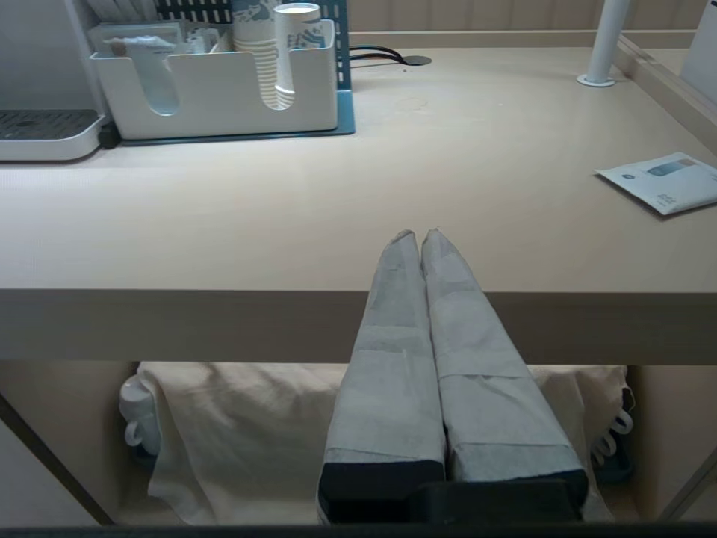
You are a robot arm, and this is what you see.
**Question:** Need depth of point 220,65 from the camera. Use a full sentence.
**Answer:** Looking through the camera, point 220,65 is about 22.6 inches away.

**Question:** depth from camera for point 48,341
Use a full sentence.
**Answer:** The camera is separated from point 48,341 by 18.3 inches.

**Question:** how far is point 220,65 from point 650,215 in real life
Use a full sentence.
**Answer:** The distance separating point 650,215 and point 220,65 is roughly 19.5 inches.

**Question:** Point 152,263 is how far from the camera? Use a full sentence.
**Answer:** Point 152,263 has a depth from the camera of 17.3 inches.

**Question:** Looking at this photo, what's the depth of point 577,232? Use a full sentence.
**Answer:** Relative to the camera, point 577,232 sits at a depth of 17.7 inches.

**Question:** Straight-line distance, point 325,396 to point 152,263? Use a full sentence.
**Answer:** From point 325,396 to point 152,263 it is 14.1 inches.

